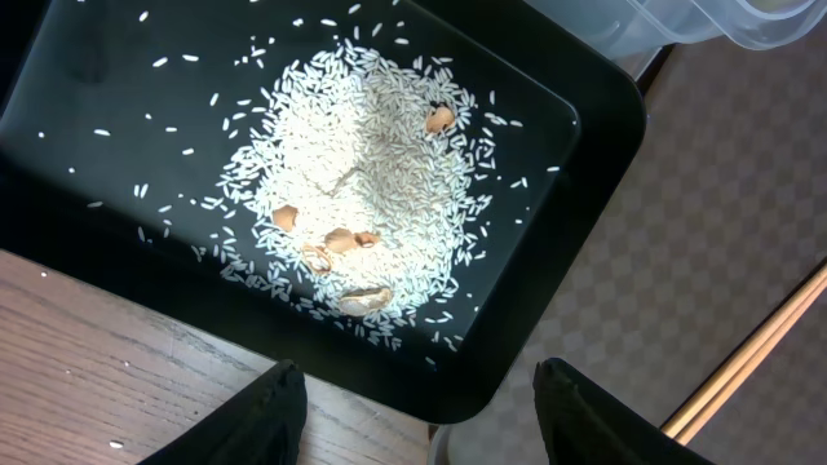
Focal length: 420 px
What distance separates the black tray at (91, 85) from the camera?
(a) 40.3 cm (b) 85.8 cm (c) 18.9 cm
c
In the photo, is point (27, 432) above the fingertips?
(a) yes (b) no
b
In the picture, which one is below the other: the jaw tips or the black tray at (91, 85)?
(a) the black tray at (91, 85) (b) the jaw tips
b
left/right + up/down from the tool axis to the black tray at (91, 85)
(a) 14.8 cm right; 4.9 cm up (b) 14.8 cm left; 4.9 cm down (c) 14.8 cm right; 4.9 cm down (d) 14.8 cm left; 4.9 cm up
d
